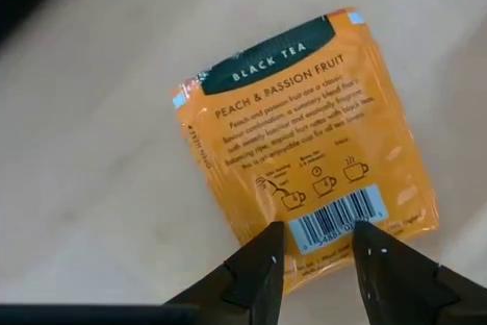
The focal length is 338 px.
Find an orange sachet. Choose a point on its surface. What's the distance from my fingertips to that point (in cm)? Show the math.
Where the fingertips would meet: at (323, 238), depth ≈ 11.0 cm
Orange sachet: at (305, 145), depth ≈ 8.5 cm
Ahead = object depth − fingertip depth = 8.5 − 11.0 = -2.5 cm
Right of the fingertips ≈ -0.7 cm
Down from the fingertips ≈ -2.8 cm
Straight-line distance = √(ahead² + right² + down²) = √((-2.5)² + (-0.7)² + (-2.8)²) = 3.8 cm
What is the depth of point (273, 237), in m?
0.090
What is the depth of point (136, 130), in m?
0.085
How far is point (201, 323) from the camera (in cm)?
3.8
